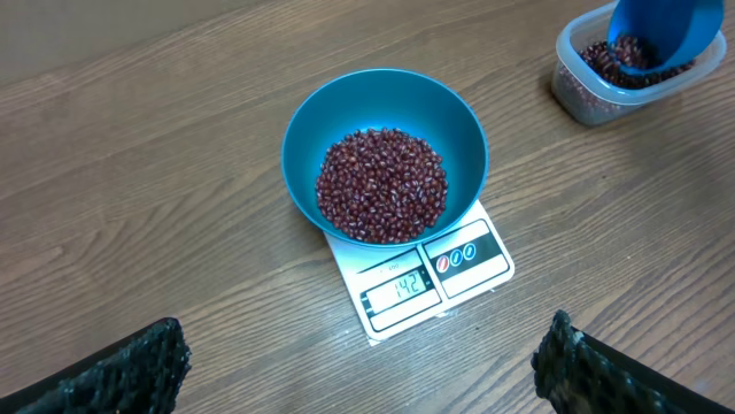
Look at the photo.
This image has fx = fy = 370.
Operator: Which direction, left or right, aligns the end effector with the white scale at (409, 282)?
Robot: right
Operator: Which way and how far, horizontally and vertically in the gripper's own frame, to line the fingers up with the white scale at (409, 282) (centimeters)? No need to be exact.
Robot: 4cm right / 14cm down
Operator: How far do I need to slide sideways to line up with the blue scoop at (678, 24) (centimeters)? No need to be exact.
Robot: 29cm right
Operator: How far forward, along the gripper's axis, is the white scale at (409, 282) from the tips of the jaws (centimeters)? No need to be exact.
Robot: 21cm
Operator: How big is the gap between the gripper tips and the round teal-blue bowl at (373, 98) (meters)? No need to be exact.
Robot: 0.30m
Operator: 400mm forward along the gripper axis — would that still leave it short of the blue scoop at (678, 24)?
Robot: no
